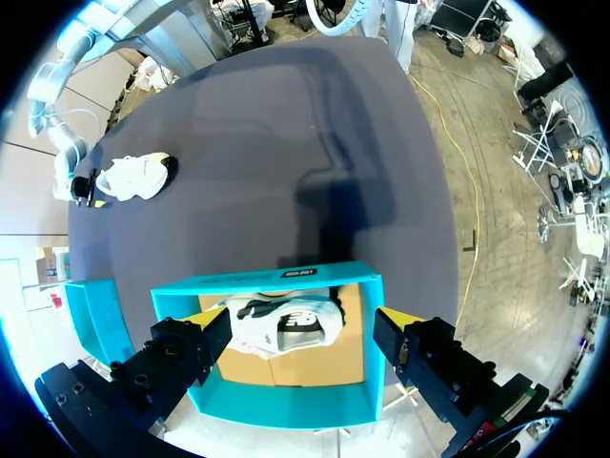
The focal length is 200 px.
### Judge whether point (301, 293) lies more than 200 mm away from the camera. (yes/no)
Yes

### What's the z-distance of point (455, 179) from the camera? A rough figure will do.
1070 mm

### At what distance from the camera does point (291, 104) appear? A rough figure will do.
393 mm

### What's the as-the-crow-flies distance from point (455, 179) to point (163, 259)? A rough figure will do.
1608 mm

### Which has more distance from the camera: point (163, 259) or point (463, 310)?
Point (463, 310)

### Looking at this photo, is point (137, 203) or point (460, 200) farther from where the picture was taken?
Point (460, 200)

